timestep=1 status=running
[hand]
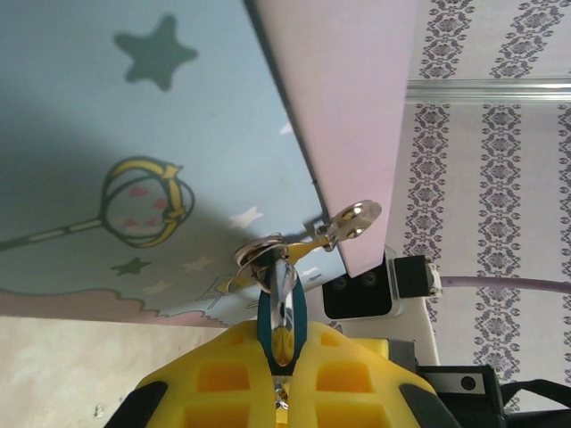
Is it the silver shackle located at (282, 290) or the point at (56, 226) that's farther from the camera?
The silver shackle located at (282, 290).
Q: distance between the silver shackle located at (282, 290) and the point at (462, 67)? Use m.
~0.799 m.
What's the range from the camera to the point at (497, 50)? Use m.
~0.649 m.
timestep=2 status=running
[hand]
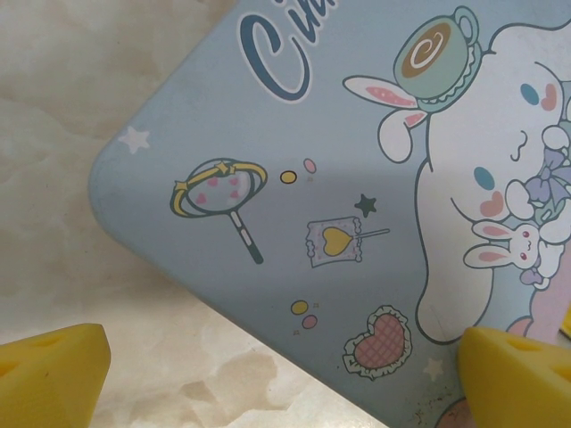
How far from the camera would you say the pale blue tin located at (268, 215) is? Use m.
~0.081 m.
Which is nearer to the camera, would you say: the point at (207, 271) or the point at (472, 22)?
The point at (207, 271).
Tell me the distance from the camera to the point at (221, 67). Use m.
~0.081 m.
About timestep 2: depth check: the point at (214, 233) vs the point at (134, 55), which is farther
The point at (134, 55).
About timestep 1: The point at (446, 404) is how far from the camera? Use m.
~0.156 m.
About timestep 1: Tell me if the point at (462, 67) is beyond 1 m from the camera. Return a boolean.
False
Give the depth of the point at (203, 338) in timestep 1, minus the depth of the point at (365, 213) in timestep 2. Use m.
0.195 m.
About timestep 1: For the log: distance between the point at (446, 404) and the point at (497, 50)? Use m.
~0.714 m.
